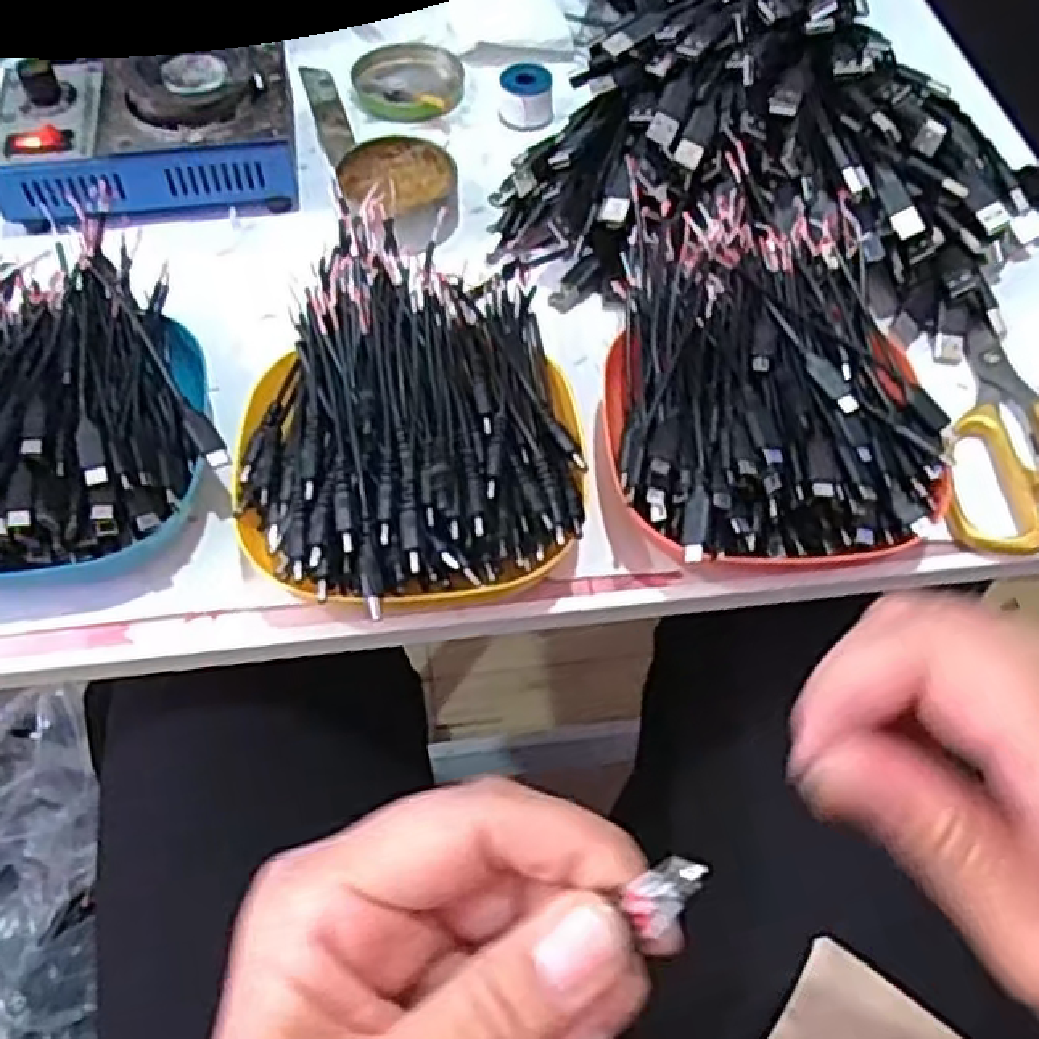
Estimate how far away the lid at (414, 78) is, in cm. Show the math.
Endpoints: (350, 82), (465, 82)
Physical size: about 6.8 cm
Size in the image = 465 - 350 = 115 px
Focal length: about 1010 px
Distance from the camera = focal length * physical size / size in the image = 1010 * 6.8 / 115 = 59.7 cm
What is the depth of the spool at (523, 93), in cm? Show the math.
Endpoints: (526, 62), (526, 132)
Physical size: about 4.0 cm
Size in the image = 132 - 62 = 70 px
Distance from the camera = focal length * physical size / size in the image = 1010 * 4.0 / 70 = 57.7 cm
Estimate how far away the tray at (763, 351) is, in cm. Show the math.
Endpoints: (740, 144), (740, 560)
Physical size: about 18.0 cm
Size in the image = 560 - 144 = 416 px
Distance from the camera = focal length * physical size / size in the image = 1010 * 18.0 / 416 = 43.7 cm
